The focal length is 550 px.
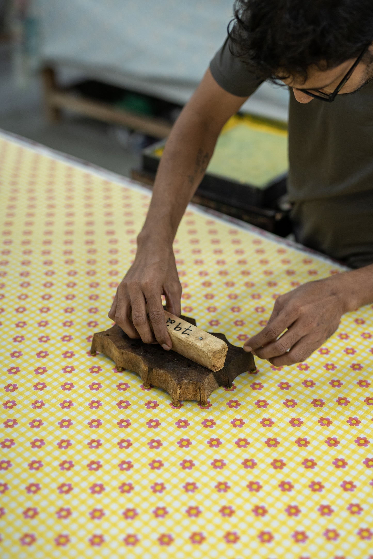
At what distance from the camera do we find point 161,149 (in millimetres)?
2064

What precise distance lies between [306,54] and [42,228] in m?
0.97

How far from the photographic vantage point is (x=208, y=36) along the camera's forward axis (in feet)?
10.0

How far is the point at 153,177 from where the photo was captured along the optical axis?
1938mm

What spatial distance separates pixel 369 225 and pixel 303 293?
18.5 inches

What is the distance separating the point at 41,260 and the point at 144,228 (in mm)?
333

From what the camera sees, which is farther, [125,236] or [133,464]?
[125,236]

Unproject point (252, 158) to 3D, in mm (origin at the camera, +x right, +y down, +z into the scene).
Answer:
(257, -469, 2115)

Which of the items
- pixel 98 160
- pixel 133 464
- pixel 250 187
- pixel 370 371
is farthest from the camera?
pixel 98 160

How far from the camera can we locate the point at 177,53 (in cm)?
316

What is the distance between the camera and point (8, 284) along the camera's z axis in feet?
4.37

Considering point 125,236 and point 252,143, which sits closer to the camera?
point 125,236

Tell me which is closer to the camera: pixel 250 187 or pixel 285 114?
pixel 250 187

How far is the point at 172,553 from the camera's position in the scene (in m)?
0.76

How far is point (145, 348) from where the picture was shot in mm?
1080

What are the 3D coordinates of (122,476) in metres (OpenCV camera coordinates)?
(-0.10, 0.31, 0.87)

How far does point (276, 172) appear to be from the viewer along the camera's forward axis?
202 centimetres

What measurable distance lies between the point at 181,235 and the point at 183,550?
3.03 feet

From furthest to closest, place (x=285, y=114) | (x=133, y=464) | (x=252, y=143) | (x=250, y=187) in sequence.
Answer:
(x=285, y=114), (x=252, y=143), (x=250, y=187), (x=133, y=464)

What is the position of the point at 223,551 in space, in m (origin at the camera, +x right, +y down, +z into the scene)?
(0.05, 0.38, 0.77)

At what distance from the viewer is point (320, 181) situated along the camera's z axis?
1.42 metres

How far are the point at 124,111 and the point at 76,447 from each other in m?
3.28

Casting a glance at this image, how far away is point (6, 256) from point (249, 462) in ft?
2.85
